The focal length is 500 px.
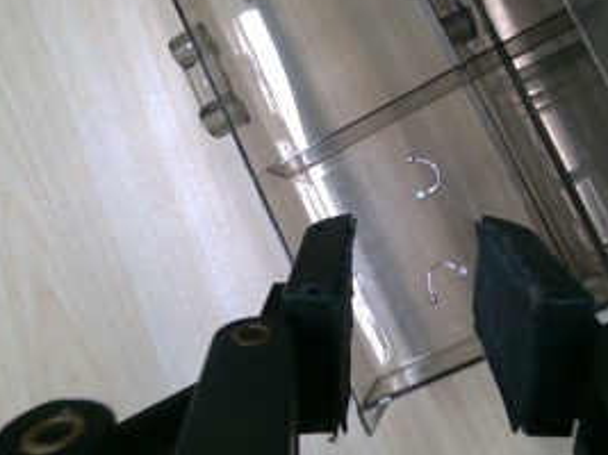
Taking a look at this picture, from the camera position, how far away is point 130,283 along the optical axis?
0.21 m

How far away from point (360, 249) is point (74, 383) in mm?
126

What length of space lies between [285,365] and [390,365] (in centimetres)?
12.8

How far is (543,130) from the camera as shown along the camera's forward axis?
0.573ft

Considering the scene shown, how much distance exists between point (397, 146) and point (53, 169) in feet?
0.46

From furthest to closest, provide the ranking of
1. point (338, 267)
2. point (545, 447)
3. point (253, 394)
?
point (545, 447) > point (338, 267) > point (253, 394)

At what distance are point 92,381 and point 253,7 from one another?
0.533 feet

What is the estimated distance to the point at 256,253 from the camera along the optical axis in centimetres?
19.6

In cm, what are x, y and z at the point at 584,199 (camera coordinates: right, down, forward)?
(10.3, -1.0, 17.0)

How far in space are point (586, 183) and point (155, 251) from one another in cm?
16.7

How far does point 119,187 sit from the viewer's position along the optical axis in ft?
0.69

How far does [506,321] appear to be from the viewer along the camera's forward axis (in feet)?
0.26

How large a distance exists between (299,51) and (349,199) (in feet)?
0.21

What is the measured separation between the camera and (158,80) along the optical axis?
209 millimetres

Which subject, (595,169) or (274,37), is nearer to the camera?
(595,169)

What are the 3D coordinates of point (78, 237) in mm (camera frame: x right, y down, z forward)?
(-90, 4, 212)

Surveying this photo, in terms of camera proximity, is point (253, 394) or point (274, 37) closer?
point (253, 394)

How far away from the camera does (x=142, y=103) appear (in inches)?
8.27

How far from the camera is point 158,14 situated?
211 mm

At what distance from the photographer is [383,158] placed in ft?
0.61

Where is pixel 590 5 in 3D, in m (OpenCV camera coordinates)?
(0.062, -0.048, 0.098)

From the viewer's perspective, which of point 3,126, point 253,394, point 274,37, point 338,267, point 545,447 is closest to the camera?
point 253,394
